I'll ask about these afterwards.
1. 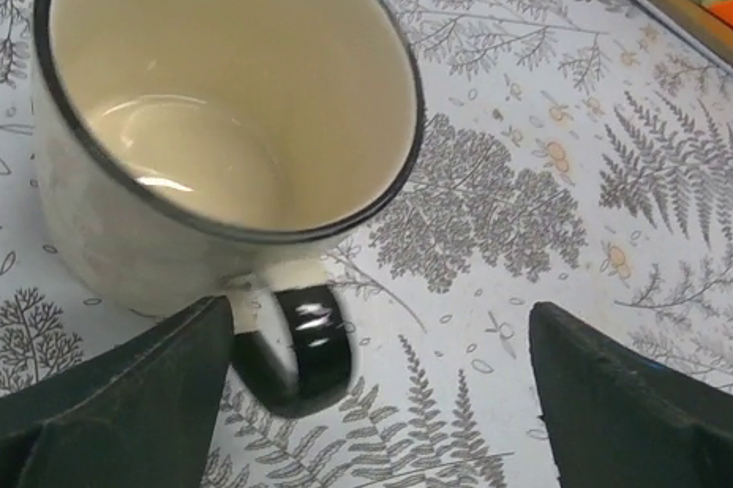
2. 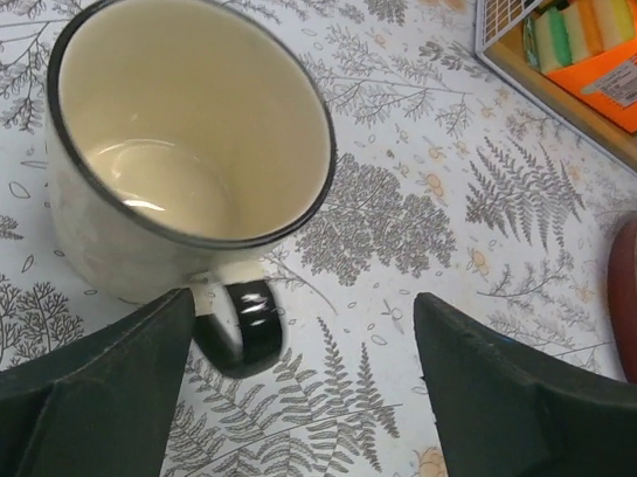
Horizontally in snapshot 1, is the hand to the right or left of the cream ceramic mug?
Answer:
right
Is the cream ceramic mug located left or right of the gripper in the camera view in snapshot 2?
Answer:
left
